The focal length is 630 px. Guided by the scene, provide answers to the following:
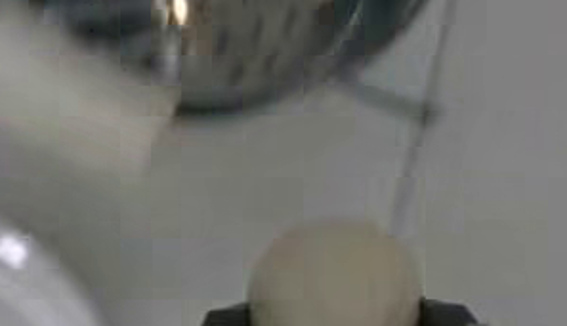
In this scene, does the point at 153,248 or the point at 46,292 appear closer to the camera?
the point at 46,292

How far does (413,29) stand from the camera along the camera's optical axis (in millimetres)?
600

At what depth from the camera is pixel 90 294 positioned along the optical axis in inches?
17.96

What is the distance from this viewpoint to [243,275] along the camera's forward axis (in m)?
0.509

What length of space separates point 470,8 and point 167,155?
34.3cm

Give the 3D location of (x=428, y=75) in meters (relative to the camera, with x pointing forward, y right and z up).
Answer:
(0.603, 0.140, 0.084)

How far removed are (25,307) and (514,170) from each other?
1.540 ft

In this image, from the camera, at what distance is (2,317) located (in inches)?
16.68

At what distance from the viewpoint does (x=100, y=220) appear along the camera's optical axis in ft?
1.518

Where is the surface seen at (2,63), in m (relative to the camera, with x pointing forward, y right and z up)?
(0.314, -0.138, 0.049)

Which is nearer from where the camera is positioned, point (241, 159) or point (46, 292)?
point (46, 292)

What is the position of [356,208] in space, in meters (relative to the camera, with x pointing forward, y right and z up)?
(0.559, 0.065, -0.041)

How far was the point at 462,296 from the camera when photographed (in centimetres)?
59.5

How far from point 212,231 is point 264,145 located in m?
0.083

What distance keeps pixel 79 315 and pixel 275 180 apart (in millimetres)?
187

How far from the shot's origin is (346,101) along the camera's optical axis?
1.844 ft

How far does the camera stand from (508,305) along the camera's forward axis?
0.619 meters

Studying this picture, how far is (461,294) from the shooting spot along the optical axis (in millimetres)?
595

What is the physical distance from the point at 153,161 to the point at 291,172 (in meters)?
0.117

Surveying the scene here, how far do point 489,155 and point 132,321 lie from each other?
1.232 ft
